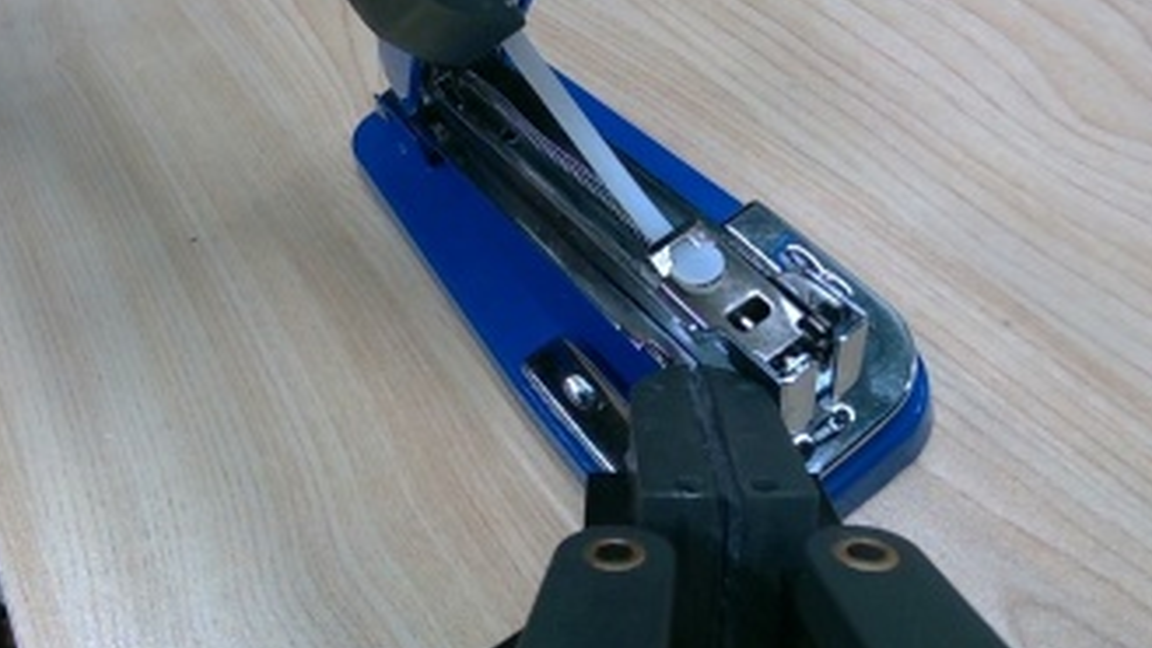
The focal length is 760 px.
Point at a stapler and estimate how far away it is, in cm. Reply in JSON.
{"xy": [618, 274], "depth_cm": 12.4}
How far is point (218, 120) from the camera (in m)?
0.198
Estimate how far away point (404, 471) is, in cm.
13.9
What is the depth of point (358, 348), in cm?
15.5
